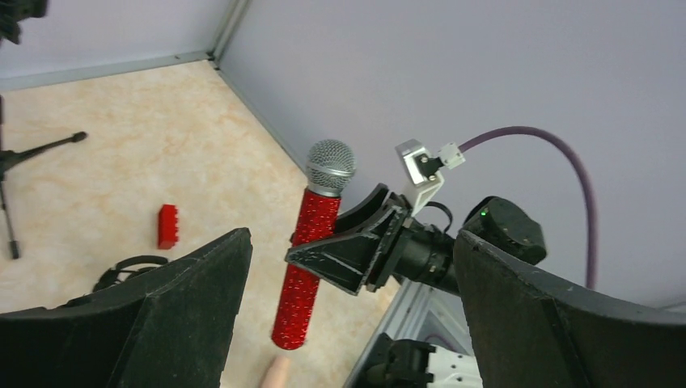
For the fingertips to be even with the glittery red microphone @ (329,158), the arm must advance 157 mm.
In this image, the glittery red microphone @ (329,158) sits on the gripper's left.
